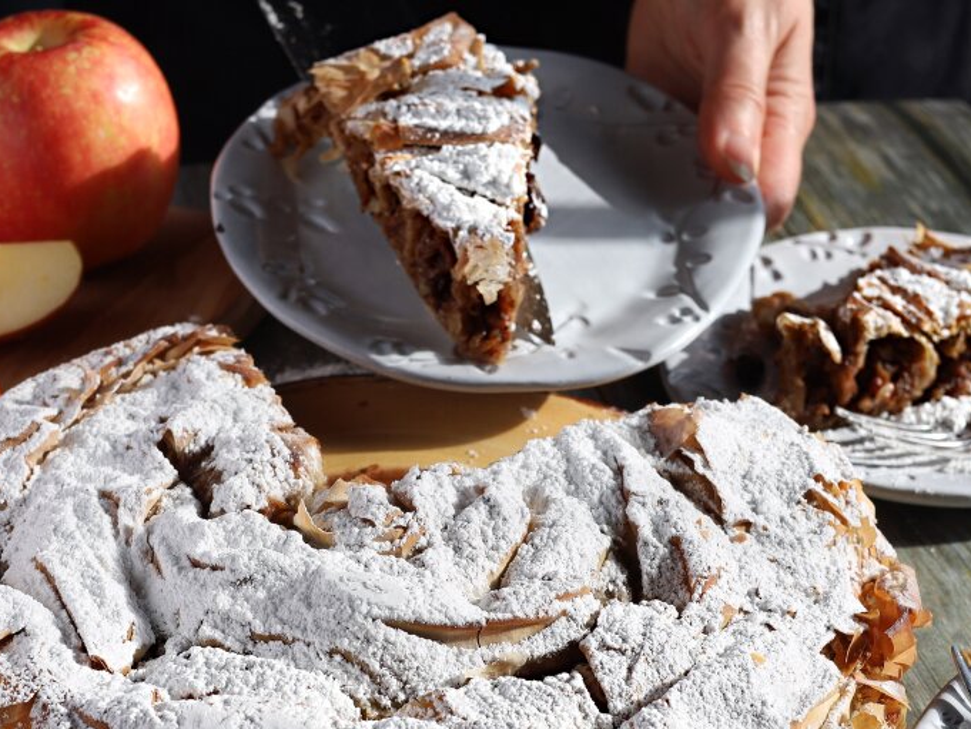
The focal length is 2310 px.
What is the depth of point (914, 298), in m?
0.765
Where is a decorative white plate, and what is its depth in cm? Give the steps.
Location: (589, 246)
Edge pixels: (228, 257), (759, 223)
Size in the image = √((759 - 228)² + (257 - 223)²) = 532 px
Actual size ≈ 17.9 cm
Depth = focal length × actual size / size in the image = 2310 × 17.9 / 532 = 77.7 cm
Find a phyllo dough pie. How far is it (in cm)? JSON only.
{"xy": [384, 669], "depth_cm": 57.5}
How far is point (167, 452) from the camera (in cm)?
64.6
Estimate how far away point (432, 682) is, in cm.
57.4
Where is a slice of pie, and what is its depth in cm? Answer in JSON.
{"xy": [951, 324], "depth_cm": 75.7}
